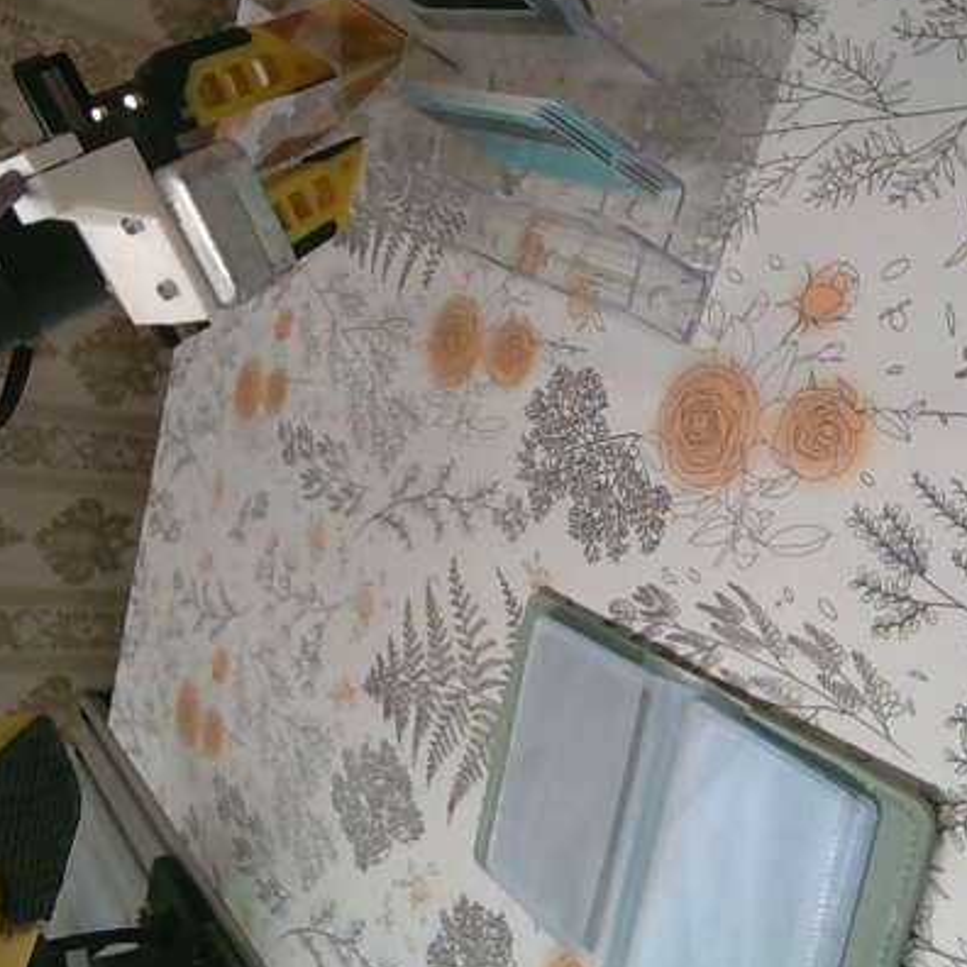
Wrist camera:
lateral offset of the card holder at x=697, y=831 from the gripper fingers, in millimetres? Reply in plain English.
Answer: Should be 47 mm right.
What's the end-effector-frame vertical offset between the gripper's line and the card holder at x=697, y=831, in millimetres? Reply in plain English.
Answer: 158 mm down relative to the gripper axis.
remaining TCP advance to the card holder at x=697, y=831, in millimetres? Reply in plain English.
Answer: Around 123 mm forward.
